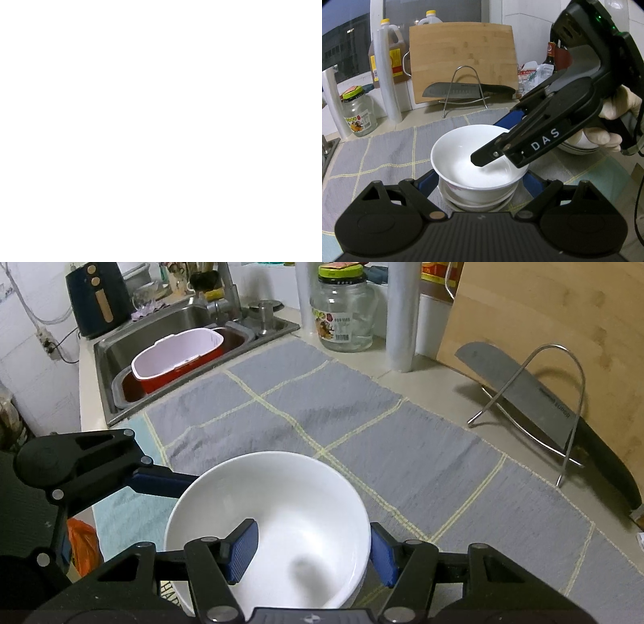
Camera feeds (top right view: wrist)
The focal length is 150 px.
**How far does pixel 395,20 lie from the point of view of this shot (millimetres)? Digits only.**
366

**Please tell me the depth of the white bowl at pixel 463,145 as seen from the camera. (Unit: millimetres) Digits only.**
203

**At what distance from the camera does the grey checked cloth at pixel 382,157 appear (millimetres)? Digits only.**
299

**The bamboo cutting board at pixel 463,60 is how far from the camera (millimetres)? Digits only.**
421

